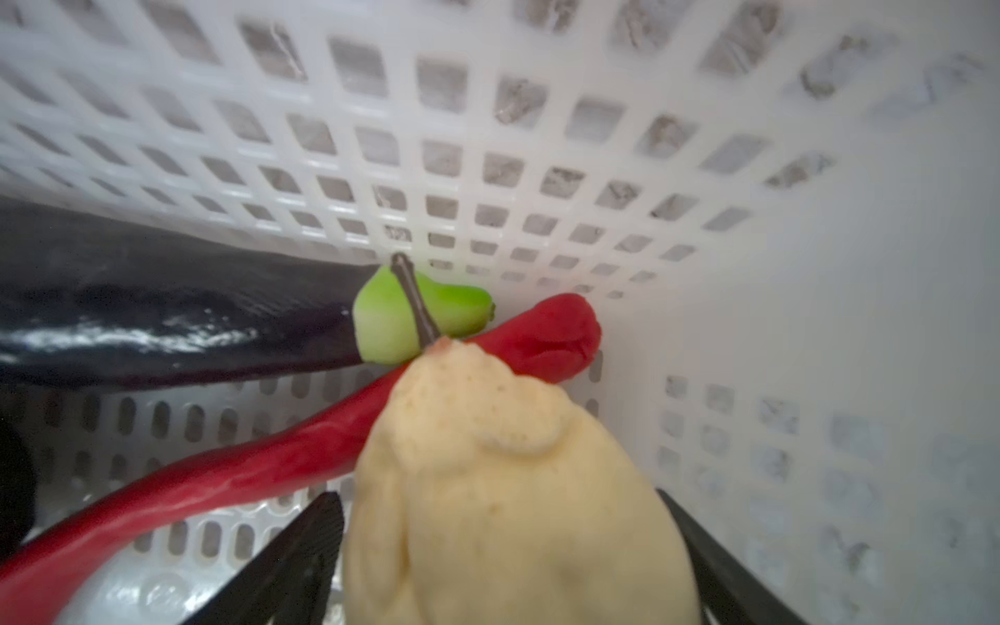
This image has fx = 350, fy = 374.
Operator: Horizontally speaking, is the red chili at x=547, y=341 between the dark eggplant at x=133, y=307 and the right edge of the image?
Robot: Yes.
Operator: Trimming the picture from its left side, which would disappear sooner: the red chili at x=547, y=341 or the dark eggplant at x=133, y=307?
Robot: The dark eggplant.
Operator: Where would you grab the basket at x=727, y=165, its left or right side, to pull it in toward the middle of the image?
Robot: Left.
